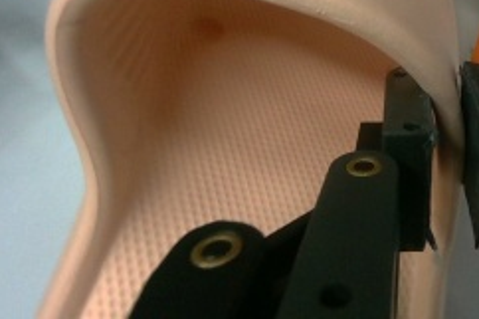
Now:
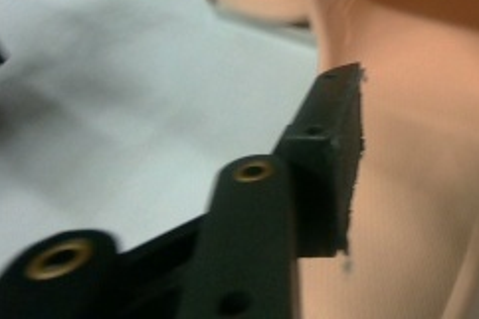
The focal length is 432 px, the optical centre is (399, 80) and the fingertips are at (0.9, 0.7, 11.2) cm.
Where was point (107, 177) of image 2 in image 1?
[18, 114]
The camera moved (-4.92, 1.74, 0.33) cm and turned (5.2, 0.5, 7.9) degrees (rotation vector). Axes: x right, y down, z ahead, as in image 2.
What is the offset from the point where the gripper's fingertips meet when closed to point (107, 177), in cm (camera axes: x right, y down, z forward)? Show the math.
Match in image 1: (18, 114)
Lens distortion: small
With the camera's turn undone = (18, 114) rotated by (-5.2, -0.5, -7.9) degrees = (16, 208)
Disparity in x = 16 − 107 = -91 px
Pixels from centre = 16 − 399 = -383 px
Depth = (focal length × move right − pixels from centre × move ahead) ÷ disparity = (432 × (-4.92) − (-383) × 0.33) ÷ (-91) = (-2125.44 − (-126.39)) ÷ (-91) = -1999.05 ÷ (-91) = 22.0 cm
Right of the camera = (x − centre x) × depth ÷ focal length = (107 − 399) × 22.0 ÷ 432 = -14.9 cm
Down from the camera = (y − centre y) × depth ÷ focal length = (177 − 80) × 22.0 ÷ 432 = 4.9 cm
Offset = (right, down, depth) − fingertips = (-14.9, 4.9, 22.0) − (0.9, 0.7, 11.2) = (-15.8, 4.2, 10.8) cm
Between the fingers? no
